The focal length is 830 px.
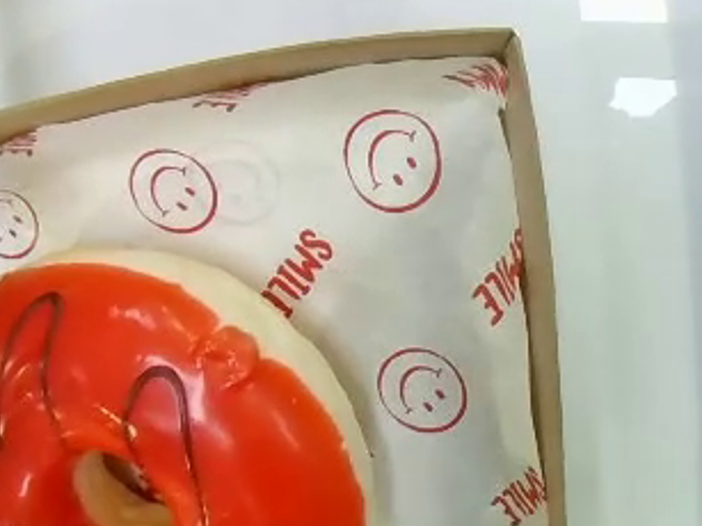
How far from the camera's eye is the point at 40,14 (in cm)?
15.8

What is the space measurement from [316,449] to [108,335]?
41 mm

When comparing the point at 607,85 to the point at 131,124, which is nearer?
the point at 607,85

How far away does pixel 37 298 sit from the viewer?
5.71 inches

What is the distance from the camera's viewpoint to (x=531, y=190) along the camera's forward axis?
133 millimetres

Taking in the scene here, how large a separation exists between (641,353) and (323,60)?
77 millimetres

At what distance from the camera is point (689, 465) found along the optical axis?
0.479 feet

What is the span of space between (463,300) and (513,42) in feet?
0.155

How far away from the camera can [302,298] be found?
0.156 m

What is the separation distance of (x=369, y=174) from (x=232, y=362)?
0.132ft

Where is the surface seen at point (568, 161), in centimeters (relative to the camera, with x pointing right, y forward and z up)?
(3.7, 13.9, 1.8)

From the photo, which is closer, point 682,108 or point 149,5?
point 682,108

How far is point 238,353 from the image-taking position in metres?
0.137

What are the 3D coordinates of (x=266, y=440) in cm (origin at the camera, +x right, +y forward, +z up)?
(-1.5, 13.6, -2.9)

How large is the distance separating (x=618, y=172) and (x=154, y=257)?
0.282ft

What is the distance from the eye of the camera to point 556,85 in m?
0.137

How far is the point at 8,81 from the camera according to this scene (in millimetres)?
164

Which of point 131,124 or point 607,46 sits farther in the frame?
point 131,124

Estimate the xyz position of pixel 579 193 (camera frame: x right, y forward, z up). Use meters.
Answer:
(0.039, 0.140, 0.013)

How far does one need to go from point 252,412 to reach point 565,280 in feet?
0.195

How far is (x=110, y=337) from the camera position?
13.8 cm
